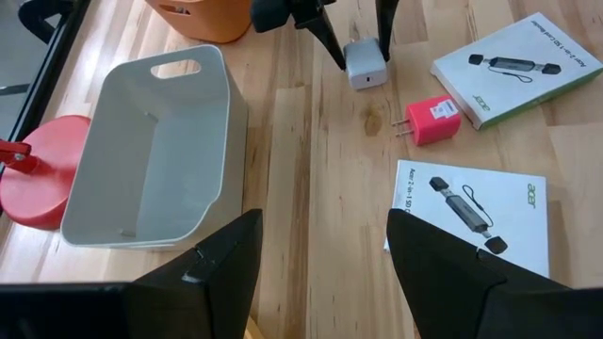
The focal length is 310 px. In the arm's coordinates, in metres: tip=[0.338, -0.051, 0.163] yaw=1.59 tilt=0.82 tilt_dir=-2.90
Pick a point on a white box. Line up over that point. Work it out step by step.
White box: at (526, 64)
Going straight down, the gripper lands at: (364, 278)
Error right in the image: about 0.174 m
Error up in the image: about 0.189 m
Image right, in the arm's axes = (cos(yaw), sin(yaw)) = (cos(1.59), sin(1.59)) = (-0.019, 1.000)
Image up, in the arm's axes = (-sin(yaw), cos(yaw)) = (-1.000, -0.019)
Move = error right * image right + error up * image up = 0.174 * (-0.019, 1.000) + 0.189 * (-1.000, -0.019) = (-0.192, 0.170) m
Goal = tip + move = (0.338, -0.051) + (-0.192, 0.170) = (0.146, 0.119) m
Length of the move = sqrt((-0.192)^2 + 0.170^2) = 0.256 m
Already lined up (within 0.02 m)? 0.256 >= 0.02, so no
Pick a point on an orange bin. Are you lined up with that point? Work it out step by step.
Orange bin: at (210, 20)
Going straight down, the gripper lands at: (364, 278)
Error right in the image: about -0.157 m
Error up in the image: about 0.302 m
Image right, in the arm's axes = (cos(yaw), sin(yaw)) = (cos(1.59), sin(1.59)) = (-0.019, 1.000)
Image up, in the arm's axes = (-sin(yaw), cos(yaw)) = (-1.000, -0.019)
Move = error right * image right + error up * image up = -0.157 * (-0.019, 1.000) + 0.302 * (-1.000, -0.019) = (-0.299, -0.163) m
Goal = tip + move = (0.338, -0.051) + (-0.299, -0.163) = (0.039, -0.214) m
Length of the move = sqrt((-0.299)^2 + (-0.163)^2) = 0.341 m
Lined up (within 0.02 m)? 0.341 >= 0.02, so no
